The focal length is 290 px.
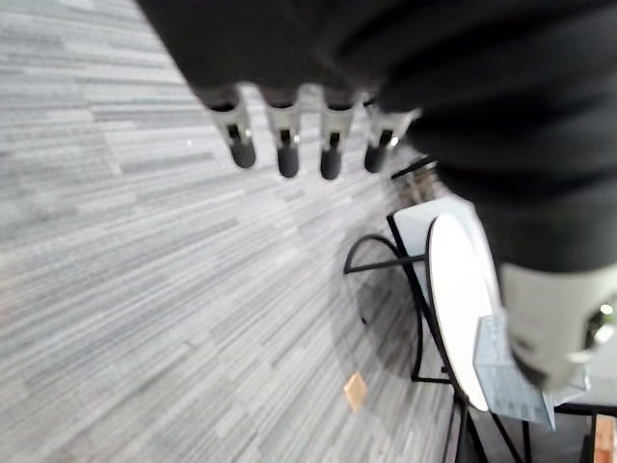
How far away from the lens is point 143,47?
0.652 m

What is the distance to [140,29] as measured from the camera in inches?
25.76

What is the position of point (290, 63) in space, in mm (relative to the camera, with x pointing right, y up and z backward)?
(-7, 45, -74)

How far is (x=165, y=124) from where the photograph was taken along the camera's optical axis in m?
0.657

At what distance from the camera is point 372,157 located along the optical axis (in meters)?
0.141

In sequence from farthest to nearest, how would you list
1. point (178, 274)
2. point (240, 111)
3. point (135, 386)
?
point (178, 274) → point (135, 386) → point (240, 111)

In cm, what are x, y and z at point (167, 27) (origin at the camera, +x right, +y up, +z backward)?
(-3.4, 4.8, -6.5)

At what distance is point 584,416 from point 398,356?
0.930 m

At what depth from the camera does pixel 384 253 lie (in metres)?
1.348

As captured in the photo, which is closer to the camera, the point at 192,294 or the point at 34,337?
the point at 34,337

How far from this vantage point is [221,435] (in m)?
0.616

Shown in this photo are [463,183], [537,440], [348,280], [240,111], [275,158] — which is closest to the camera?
[463,183]

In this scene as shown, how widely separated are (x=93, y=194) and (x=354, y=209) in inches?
35.06

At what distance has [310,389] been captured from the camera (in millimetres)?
838

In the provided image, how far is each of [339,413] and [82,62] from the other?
1083mm

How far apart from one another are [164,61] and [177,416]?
0.770 meters

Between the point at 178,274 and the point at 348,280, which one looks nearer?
the point at 178,274

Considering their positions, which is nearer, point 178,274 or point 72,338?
point 72,338

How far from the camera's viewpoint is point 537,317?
9.1cm

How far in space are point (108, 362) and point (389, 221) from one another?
1.241 metres

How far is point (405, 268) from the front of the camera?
148.2 cm

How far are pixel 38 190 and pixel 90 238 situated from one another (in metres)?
0.104

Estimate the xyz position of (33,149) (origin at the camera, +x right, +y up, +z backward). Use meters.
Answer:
(-0.467, 0.149, -0.478)
